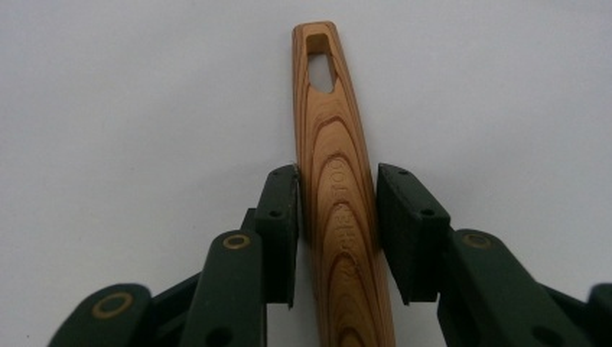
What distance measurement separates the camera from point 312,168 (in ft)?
0.291

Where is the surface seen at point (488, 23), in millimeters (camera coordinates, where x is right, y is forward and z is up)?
(67, 115, 55)

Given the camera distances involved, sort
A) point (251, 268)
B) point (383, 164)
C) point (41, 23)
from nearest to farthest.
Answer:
1. point (251, 268)
2. point (383, 164)
3. point (41, 23)

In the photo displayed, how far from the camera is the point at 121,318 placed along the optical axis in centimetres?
5.1

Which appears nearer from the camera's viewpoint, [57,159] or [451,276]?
[451,276]

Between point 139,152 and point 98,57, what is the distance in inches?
1.68

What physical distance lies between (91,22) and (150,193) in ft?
0.241

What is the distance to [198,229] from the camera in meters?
0.111

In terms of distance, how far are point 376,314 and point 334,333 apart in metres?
0.012

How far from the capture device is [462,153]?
0.109 m

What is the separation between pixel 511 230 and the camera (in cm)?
10.5

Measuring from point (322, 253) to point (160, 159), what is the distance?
71 mm

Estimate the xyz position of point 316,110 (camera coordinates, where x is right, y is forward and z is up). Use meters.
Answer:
(0.003, 0.091, 0.018)

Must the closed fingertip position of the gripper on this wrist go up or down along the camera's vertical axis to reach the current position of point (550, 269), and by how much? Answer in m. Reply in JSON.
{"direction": "down", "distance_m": 0.024}

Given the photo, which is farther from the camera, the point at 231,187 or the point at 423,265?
the point at 231,187

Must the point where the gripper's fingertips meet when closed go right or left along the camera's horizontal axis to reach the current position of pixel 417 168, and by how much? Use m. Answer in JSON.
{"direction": "right", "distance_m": 0.029}

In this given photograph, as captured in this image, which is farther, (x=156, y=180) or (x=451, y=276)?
(x=156, y=180)

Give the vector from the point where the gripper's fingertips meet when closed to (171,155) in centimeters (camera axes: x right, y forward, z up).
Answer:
(-5.9, 0.1, 1.4)

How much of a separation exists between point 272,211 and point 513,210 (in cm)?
8.5

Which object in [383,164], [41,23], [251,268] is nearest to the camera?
[251,268]

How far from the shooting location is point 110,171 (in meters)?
0.115

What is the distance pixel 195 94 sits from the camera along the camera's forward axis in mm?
117

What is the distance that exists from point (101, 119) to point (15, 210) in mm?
46

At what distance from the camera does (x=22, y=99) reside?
0.396 ft

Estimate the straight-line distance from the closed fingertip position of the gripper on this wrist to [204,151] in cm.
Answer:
4.9

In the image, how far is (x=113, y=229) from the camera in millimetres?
112

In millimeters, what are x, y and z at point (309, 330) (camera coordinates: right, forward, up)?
(1, 105, -52)
